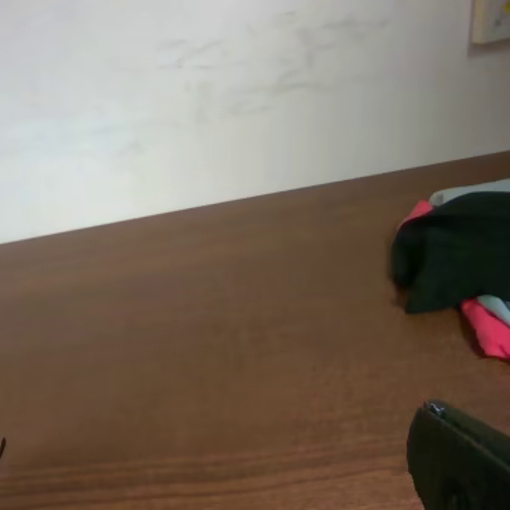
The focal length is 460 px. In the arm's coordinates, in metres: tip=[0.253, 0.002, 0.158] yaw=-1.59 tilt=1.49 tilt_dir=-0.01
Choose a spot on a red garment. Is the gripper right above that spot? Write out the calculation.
Red garment: at (502, 344)
Where the gripper would land: below the picture
Offset right in the picture: about 0.176 m
Offset up in the picture: about 0.170 m
Picture right, in the arm's axes = (cos(yaw), sin(yaw)) = (cos(-1.59), sin(-1.59)) = (-0.019, -1.000)
Picture up, in the arm's axes = (-sin(yaw), cos(yaw)) = (1.000, -0.019)
Move = offset right * picture right + offset up * picture up = 0.176 * (-0.019, -1.000) + 0.170 * (1.000, -0.019) = (0.167, -0.179) m
Target = tip + move = (0.253, 0.002) + (0.167, -0.179) = (0.420, -0.177) m
Distance to move = sqrt(0.167^2 + (-0.179)^2) = 0.245 m
Lined up (within 0.02 m)? 0.245 >= 0.02, so no
